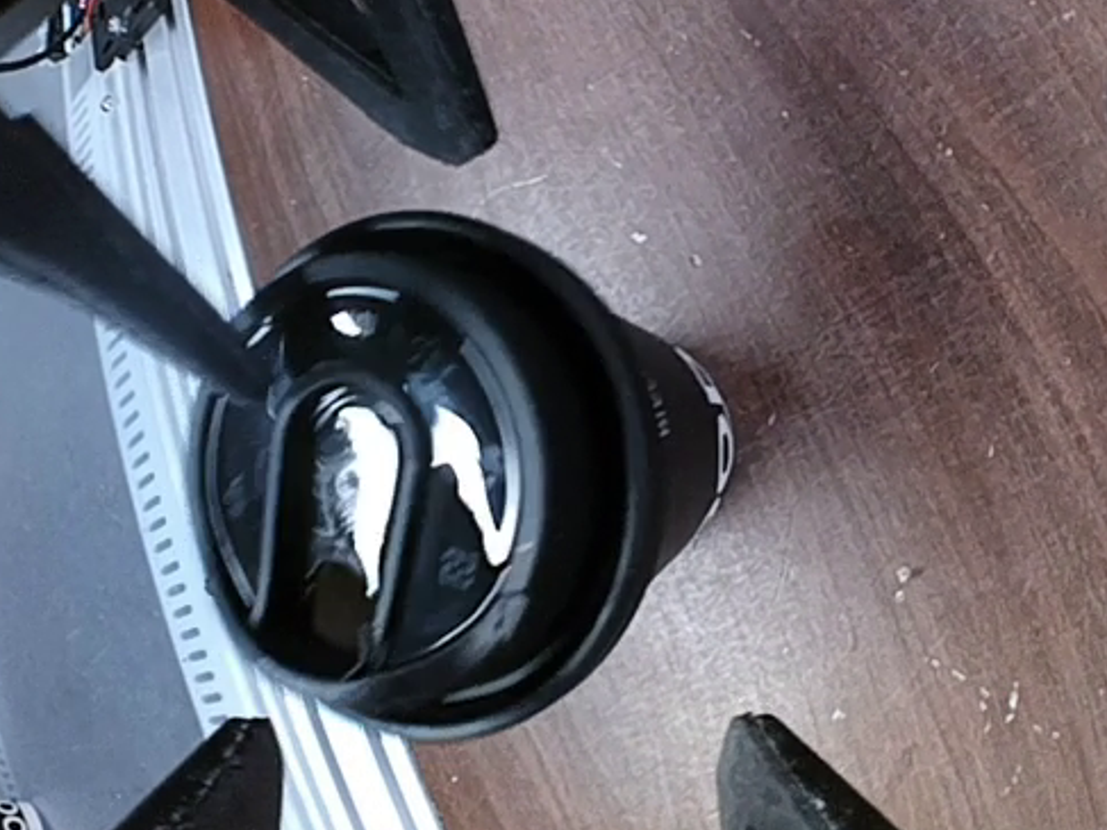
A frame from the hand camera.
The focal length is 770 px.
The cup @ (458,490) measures 6.7 centimeters across.
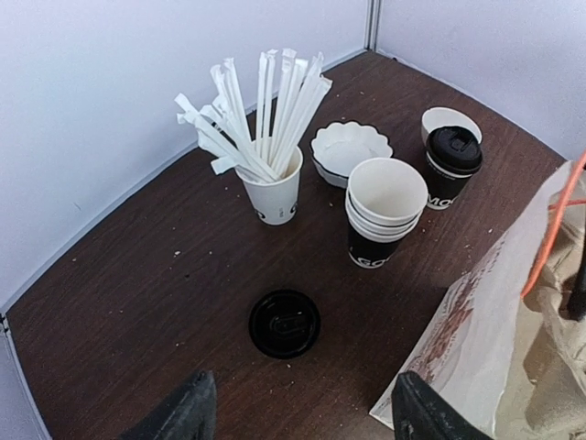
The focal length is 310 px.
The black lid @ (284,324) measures 8.7 centimeters across.
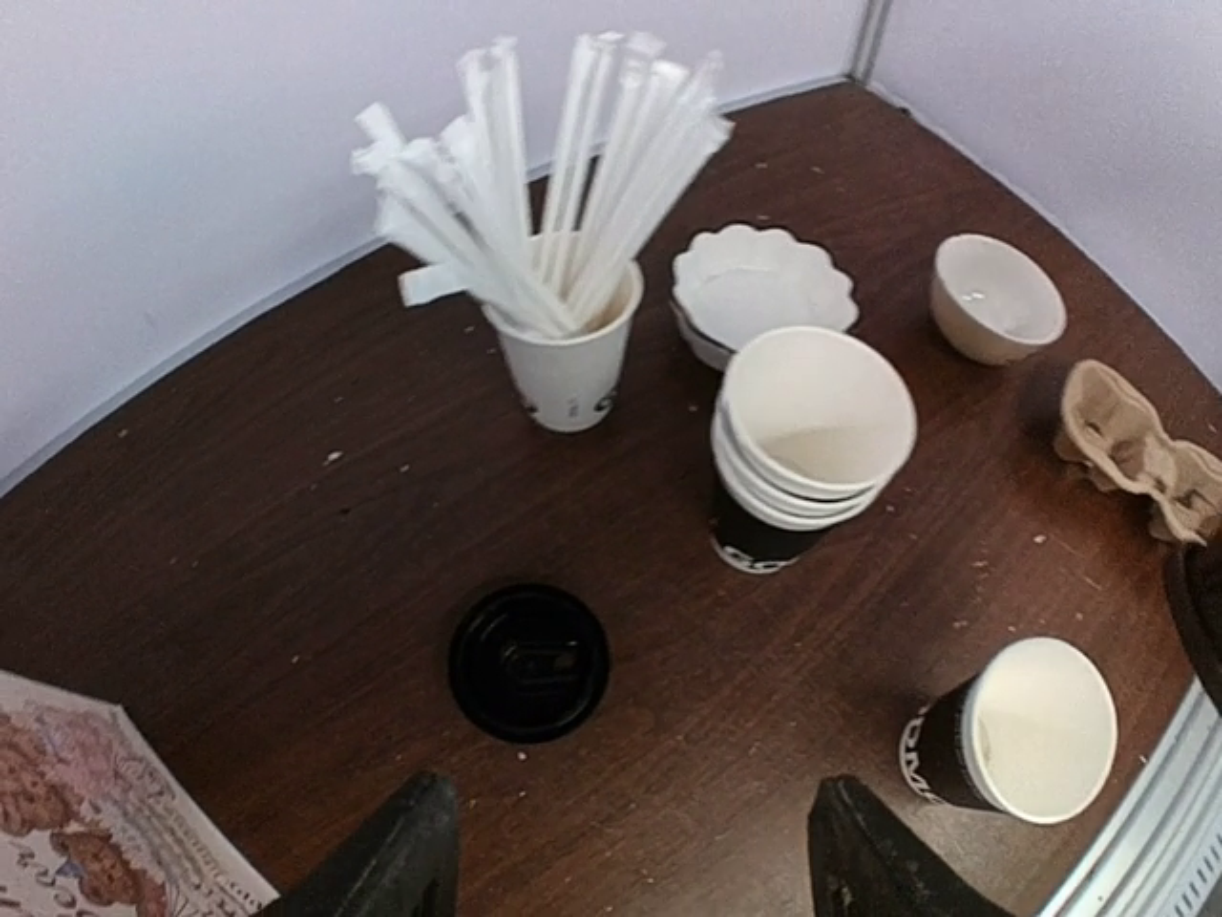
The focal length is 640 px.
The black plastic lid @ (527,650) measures 8.9 centimeters across.
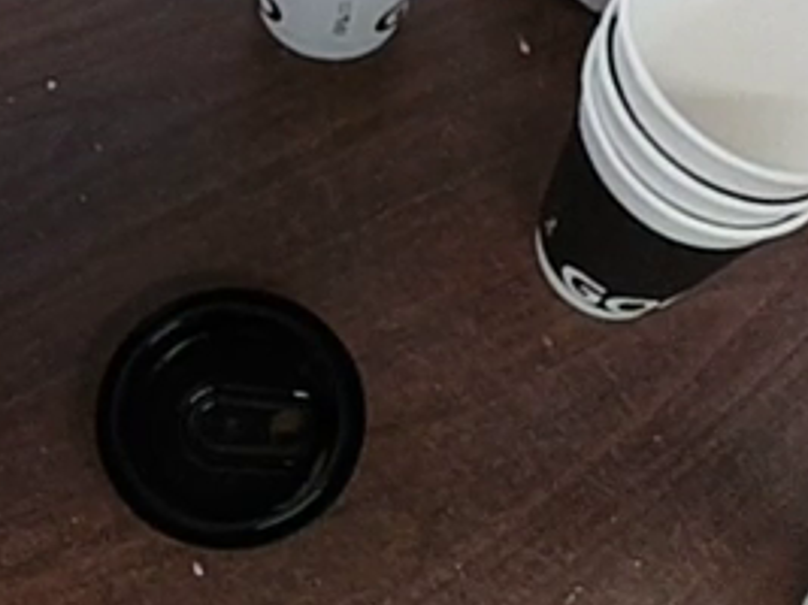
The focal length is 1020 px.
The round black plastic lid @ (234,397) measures 8.9 centimeters across.
